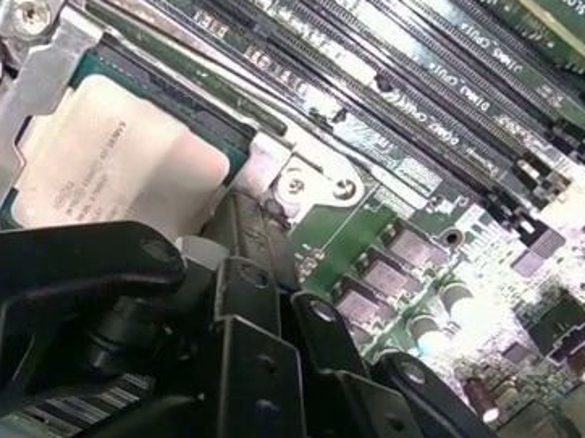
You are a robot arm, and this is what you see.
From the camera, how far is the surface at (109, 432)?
approx. 7.2 centimeters
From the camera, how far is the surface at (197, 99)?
approx. 14.6 centimeters
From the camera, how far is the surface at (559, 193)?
approx. 15.4 centimeters
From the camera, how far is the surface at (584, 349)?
approx. 18.4 centimeters
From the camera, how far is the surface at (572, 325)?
approx. 17.6 centimeters
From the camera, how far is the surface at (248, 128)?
approx. 14.8 centimeters
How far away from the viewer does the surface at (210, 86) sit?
approx. 14.7 centimeters
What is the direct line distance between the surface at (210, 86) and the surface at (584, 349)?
approx. 12.4 centimeters
